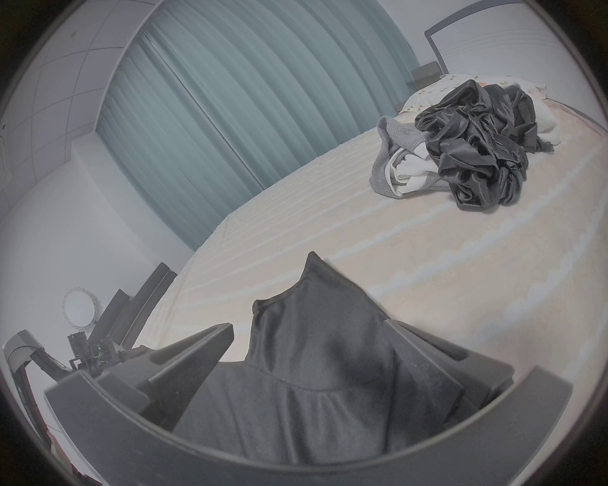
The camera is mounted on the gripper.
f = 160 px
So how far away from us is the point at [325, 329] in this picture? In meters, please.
0.155 meters.
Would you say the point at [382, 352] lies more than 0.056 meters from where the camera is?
Yes.
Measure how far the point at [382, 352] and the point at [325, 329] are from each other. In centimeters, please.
6.2 centimeters.
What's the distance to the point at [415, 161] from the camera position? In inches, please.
7.8 inches.
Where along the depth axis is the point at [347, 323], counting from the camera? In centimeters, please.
14.3 centimeters.
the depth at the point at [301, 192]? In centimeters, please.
57.5 centimeters.
